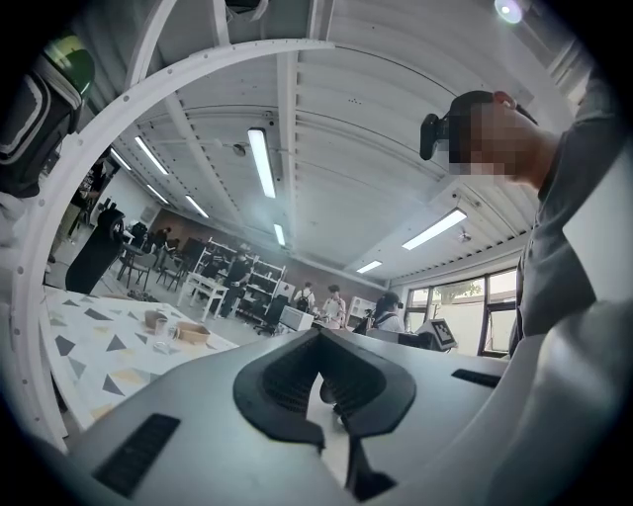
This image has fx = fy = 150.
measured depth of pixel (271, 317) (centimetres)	390
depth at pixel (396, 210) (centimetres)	223
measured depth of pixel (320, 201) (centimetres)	271
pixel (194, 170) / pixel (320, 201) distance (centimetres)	330
